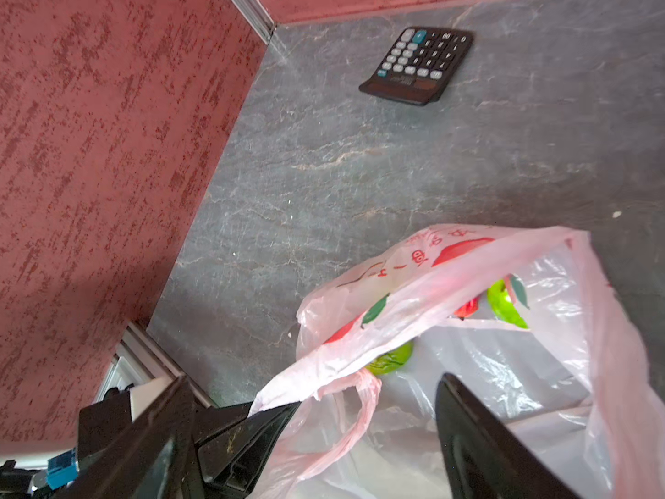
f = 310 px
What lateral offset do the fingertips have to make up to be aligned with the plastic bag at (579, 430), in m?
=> 0.255m right
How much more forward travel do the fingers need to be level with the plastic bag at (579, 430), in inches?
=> 4.4in
